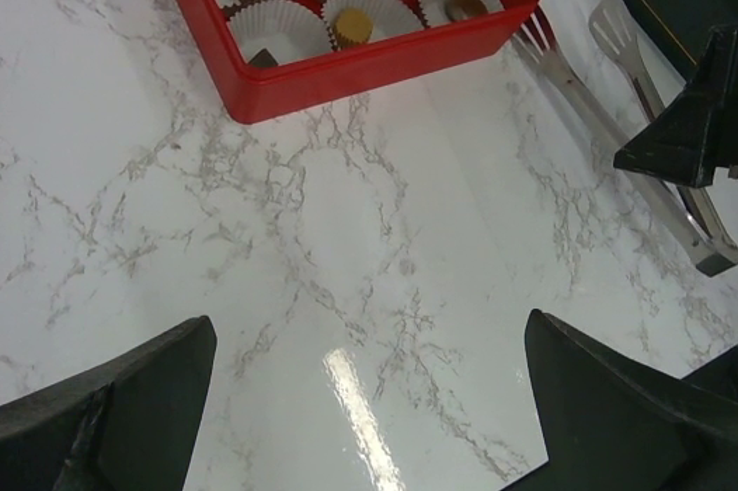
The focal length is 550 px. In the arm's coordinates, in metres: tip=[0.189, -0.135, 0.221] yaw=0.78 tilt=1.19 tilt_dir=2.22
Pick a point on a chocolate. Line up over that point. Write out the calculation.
Chocolate: pixel (352, 24)
Where the gripper would land: (262, 382)
Gap right in the picture ≈ 0.047 m
Gap up in the picture ≈ 0.257 m
Picture right, in the arm's axes = (cos(yaw), sin(yaw)) = (cos(0.78), sin(0.78)) = (0.711, 0.703)
Picture up, in the arm's axes = (-sin(yaw), cos(yaw)) = (-0.703, 0.711)
Move = gap right · picture right + gap up · picture up = 0.047 · (0.711, 0.703) + 0.257 · (-0.703, 0.711) = (-0.147, 0.216) m
New position = tip + move = (0.189, -0.135) + (-0.147, 0.216) = (0.042, 0.081) m
Length of the move = √((-0.147)² + 0.216²) = 0.261 m
Lined up to begin with (within 0.02 m)? 0.261 ≥ 0.02, so no
